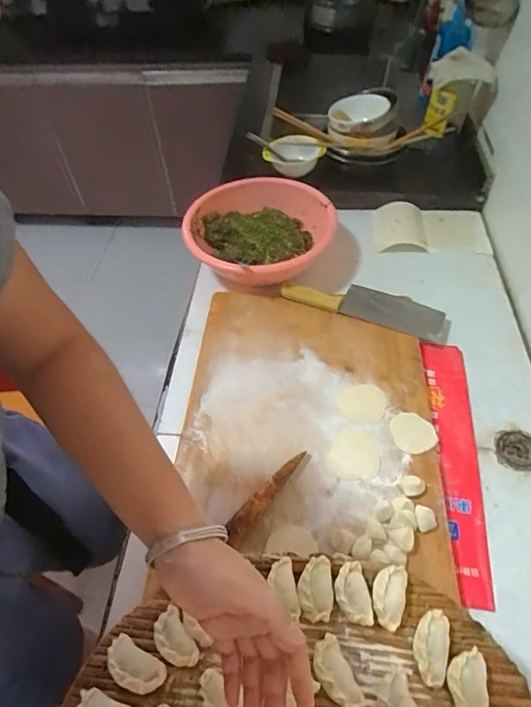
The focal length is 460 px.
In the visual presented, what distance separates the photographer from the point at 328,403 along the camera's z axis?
27.51 inches

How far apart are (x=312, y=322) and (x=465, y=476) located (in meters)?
0.349

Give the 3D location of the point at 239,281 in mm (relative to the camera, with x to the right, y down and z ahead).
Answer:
(-50, -142, 895)

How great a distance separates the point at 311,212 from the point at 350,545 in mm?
666

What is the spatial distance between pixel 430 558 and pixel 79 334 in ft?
1.557

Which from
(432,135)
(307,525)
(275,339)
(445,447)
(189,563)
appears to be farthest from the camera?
(432,135)

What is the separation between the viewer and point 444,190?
1.013 meters

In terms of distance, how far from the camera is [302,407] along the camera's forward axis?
701mm

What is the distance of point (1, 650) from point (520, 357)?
0.826 m

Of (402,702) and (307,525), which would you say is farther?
(307,525)

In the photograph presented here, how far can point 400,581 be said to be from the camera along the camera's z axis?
436 mm

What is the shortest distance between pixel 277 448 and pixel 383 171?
67.1 cm

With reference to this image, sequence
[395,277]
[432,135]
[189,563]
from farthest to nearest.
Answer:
[432,135] > [395,277] > [189,563]

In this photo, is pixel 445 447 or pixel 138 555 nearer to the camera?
pixel 138 555

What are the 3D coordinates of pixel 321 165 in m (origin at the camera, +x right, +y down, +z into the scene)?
(0.125, -0.422, 1.024)

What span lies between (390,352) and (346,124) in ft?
1.850

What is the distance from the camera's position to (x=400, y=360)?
73.9cm

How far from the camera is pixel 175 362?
831mm

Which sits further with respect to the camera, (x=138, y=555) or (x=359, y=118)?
(x=359, y=118)

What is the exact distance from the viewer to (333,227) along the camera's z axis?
90.4 cm

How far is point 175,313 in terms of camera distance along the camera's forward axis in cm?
226.9

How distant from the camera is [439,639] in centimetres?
40.8

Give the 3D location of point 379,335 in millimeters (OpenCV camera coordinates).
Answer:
(198, -31, 789)
